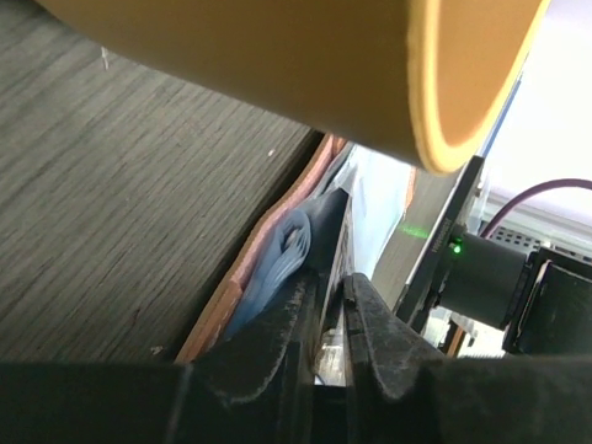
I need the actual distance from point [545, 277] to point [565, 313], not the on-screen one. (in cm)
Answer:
Around 2.8 cm, point to point.
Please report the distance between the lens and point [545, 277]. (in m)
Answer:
About 0.357 m.
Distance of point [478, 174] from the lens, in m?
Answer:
Close to 0.444 m.
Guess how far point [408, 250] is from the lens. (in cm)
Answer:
31.4 cm, roughly.
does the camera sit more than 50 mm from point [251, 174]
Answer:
yes
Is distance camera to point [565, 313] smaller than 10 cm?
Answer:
no
